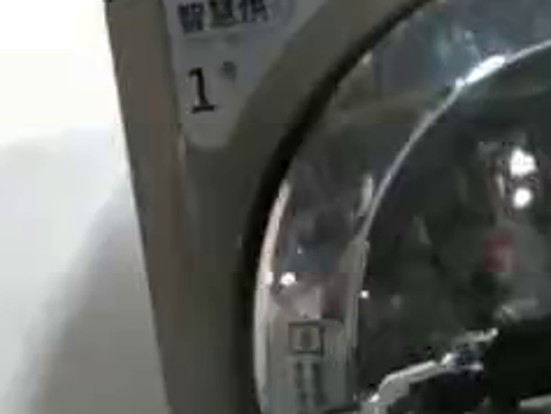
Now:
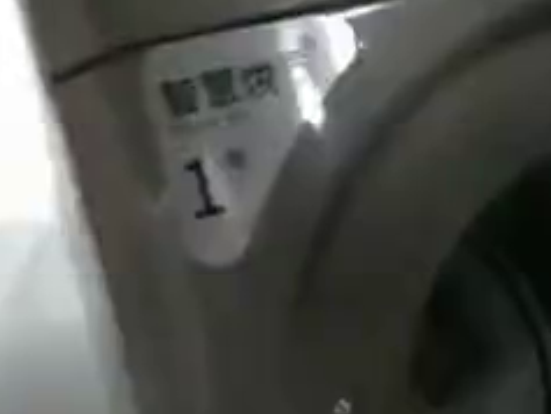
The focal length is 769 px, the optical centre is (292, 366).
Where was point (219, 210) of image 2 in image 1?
[212, 107]
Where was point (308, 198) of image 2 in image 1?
[279, 104]
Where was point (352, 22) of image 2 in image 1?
out of view
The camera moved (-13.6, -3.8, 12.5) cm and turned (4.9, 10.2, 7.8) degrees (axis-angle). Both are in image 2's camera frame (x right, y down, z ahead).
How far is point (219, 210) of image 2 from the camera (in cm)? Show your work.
In image 1: (212, 107)
Lens distortion: small
Corrected for the turn = (212, 107) rotated by (-4.9, -10.2, -7.8) degrees = (43, 193)
Shift in x = 43 - 219 = -176 px
Pixels from centre = 43 - 292 = -249 px
Depth = (focal length · move right - pixels from centre · move ahead) / shift = (769 · (-13.6) - (-249) · 12.5) / (-176) = (-10458.4 - (-3112.5)) / (-176) = -7345.9 / (-176) = 41.7 cm
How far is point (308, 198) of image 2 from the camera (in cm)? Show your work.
In image 1: (279, 104)
Lens distortion: small
Corrected for the turn = (279, 104) rotated by (-4.9, -10.2, -7.8) degrees = (111, 184)
Shift in x = 111 - 308 = -197 px
Pixels from centre = 111 - 292 = -181 px
Depth = (focal length · move right - pixels from centre · move ahead) / shift = (769 · (-13.6) - (-181) · 12.5) / (-197) = (-10458.4 - (-2262.5)) / (-197) = -8195.9 / (-197) = 41.6 cm
